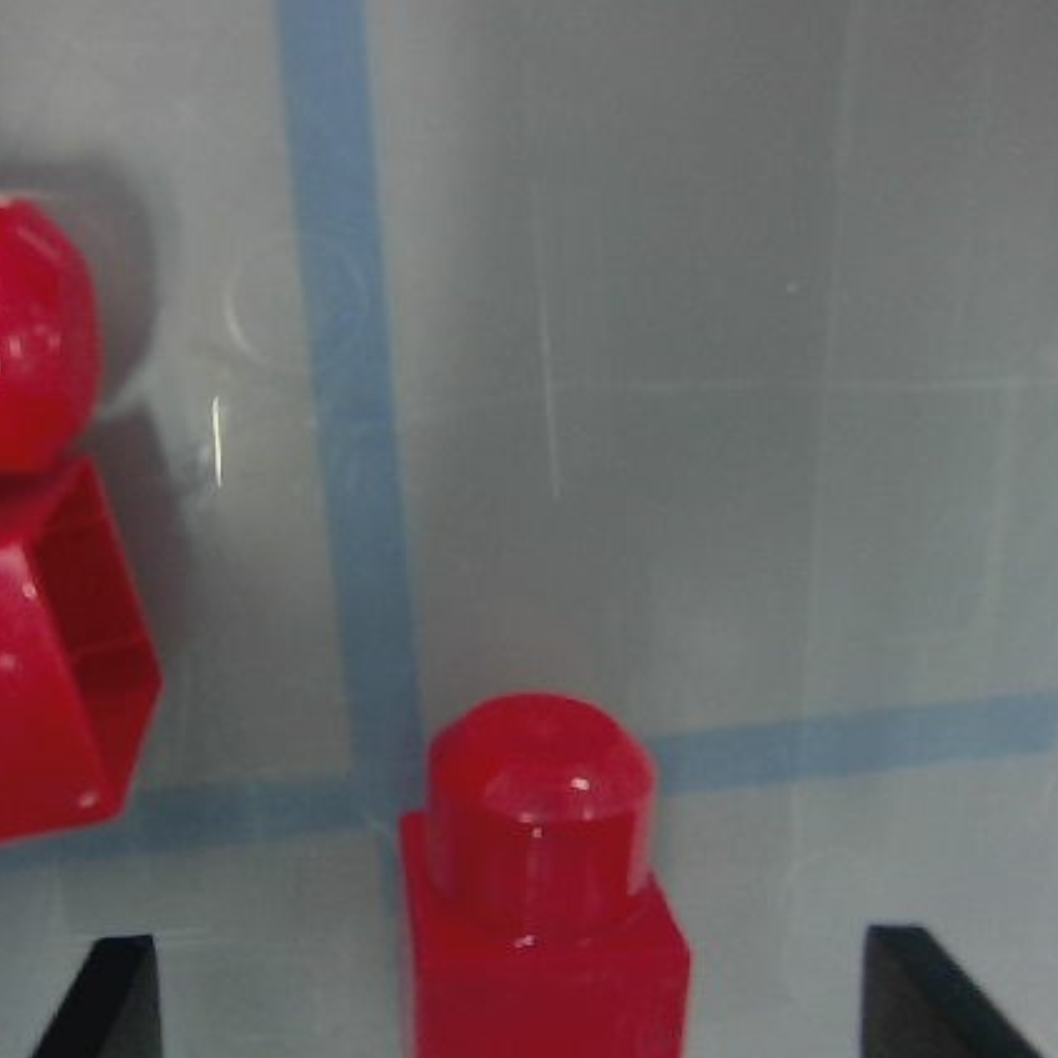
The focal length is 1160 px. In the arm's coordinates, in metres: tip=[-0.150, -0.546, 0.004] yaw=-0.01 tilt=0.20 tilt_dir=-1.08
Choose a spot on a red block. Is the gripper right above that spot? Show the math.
Red block: at (547, 926)
Spot straight below the gripper: (503, 958)
Error right in the picture ≈ 0.002 m
Error up in the picture ≈ 0.022 m
Picture right, in the arm's axes = (cos(yaw), sin(yaw)) = (cos(-0.01), sin(-0.01)) = (1.000, -0.010)
Picture up, in the arm's axes = (-sin(yaw), cos(yaw)) = (0.010, 1.000)
Move = error right · picture right + error up · picture up = 0.002 · (1.000, -0.010) + 0.022 · (0.010, 1.000) = (0.002, 0.022) m
Goal = tip + move = (-0.150, -0.546) + (0.002, 0.022) = (-0.148, -0.524) m
Length of the move = √(0.002² + 0.022²) = 0.022 m
Lined up (within 0.02 m)? 0.022 ≥ 0.02, so no
